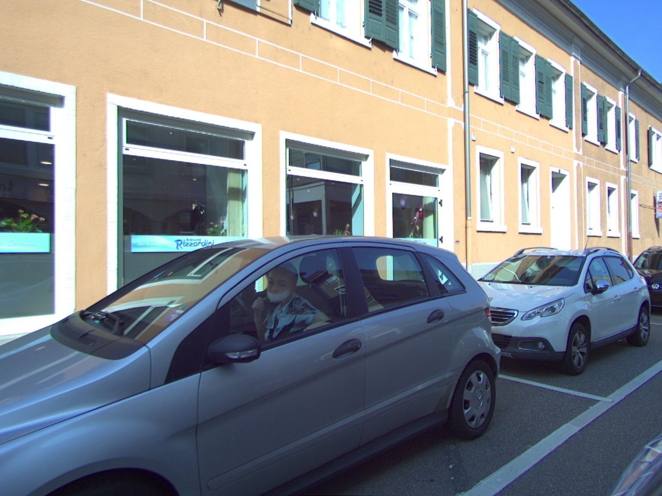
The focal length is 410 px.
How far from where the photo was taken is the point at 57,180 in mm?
4576

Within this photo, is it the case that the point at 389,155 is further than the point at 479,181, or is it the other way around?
the point at 479,181

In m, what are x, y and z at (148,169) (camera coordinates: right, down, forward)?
(-4.51, -1.86, 10.08)

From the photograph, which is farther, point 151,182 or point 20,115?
point 151,182

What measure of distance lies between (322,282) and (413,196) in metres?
6.23

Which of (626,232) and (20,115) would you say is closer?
(20,115)

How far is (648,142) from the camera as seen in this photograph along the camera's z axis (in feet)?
62.1

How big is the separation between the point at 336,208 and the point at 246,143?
655 cm

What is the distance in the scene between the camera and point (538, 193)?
38.9 feet

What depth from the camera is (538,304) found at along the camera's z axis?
496 centimetres

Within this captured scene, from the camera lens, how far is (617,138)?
53.2 feet

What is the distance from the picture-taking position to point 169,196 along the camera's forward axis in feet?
33.7

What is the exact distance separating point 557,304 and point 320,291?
2903mm

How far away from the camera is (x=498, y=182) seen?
1058 cm

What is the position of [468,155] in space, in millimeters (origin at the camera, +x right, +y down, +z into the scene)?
(3075, -1996, 9201)

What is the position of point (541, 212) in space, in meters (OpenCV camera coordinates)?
(6.03, -0.99, 11.83)

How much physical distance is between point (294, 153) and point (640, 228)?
17.2 m

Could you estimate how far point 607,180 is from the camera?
50.3 feet

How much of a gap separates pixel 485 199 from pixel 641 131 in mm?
13007

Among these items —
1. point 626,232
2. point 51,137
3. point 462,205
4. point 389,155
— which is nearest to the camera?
point 51,137

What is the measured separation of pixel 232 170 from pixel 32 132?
254 cm

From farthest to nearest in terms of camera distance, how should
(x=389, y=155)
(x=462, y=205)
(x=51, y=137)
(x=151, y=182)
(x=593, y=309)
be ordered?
1. (x=151, y=182)
2. (x=462, y=205)
3. (x=389, y=155)
4. (x=593, y=309)
5. (x=51, y=137)

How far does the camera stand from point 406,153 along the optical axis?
815cm
